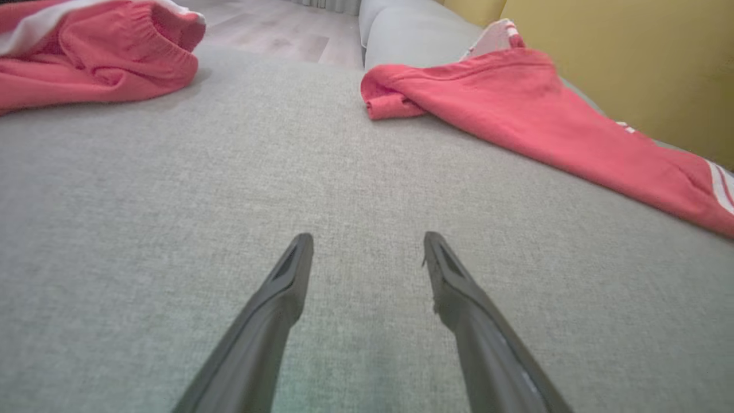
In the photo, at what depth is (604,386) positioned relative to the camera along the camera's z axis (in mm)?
129

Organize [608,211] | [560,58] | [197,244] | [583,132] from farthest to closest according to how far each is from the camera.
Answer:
[560,58] > [583,132] > [608,211] > [197,244]

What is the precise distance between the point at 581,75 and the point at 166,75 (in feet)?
3.427

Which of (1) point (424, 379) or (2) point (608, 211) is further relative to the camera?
(2) point (608, 211)

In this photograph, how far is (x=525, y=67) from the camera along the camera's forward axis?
28.5 cm

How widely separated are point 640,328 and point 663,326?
20 mm

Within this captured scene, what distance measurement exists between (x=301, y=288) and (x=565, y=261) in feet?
0.541

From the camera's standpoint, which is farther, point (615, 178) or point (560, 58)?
point (560, 58)

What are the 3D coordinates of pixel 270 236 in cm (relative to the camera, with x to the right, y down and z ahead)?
(-5.1, 0.9, 14.7)

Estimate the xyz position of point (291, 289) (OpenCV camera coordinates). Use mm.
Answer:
(-22, 20, 81)

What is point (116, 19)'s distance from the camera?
18.4 centimetres

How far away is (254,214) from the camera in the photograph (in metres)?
0.153

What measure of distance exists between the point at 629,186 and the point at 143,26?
0.396m

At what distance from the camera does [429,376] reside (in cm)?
11.8

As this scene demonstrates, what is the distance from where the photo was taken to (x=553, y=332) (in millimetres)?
140

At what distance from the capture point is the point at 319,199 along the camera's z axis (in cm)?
16.9

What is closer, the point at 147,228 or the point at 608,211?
the point at 147,228

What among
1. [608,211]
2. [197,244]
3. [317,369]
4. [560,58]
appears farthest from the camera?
[560,58]

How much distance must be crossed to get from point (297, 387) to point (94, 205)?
0.139 metres

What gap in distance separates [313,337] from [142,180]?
0.131 m

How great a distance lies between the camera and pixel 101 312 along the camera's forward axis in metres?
0.109

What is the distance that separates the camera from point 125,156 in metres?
0.165

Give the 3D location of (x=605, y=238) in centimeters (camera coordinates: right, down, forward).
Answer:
(16.5, 1.3, 19.1)
